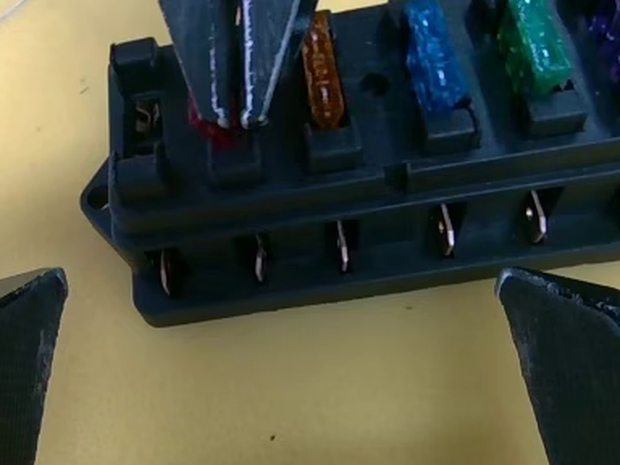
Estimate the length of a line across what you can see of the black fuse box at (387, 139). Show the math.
True span ≈ 5.1 cm
Endpoints: (366, 8), (412, 287)
Apparent span = √((412 - 366)² + (287 - 8)²) = 283 px
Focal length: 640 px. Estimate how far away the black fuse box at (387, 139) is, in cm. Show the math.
Depth = focal length · true span / apparent span = 640 · 5.1 / 283 = 11.5 cm
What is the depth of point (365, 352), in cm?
11.5
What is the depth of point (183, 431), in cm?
11.2
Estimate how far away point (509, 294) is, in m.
0.096
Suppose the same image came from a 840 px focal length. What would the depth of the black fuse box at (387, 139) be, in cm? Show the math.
Depth = focal length · true span / apparent span = 840 · 5.1 / 283 = 15.1 cm
